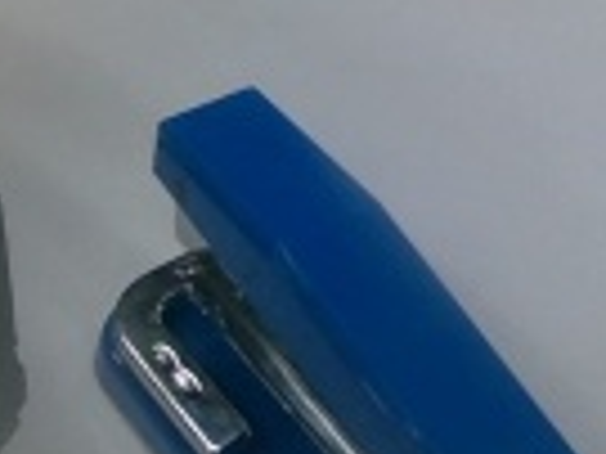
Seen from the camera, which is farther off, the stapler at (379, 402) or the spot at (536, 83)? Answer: The spot at (536, 83).
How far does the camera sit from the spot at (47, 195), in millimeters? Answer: 254 mm.
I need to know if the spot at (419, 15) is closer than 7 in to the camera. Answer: No.
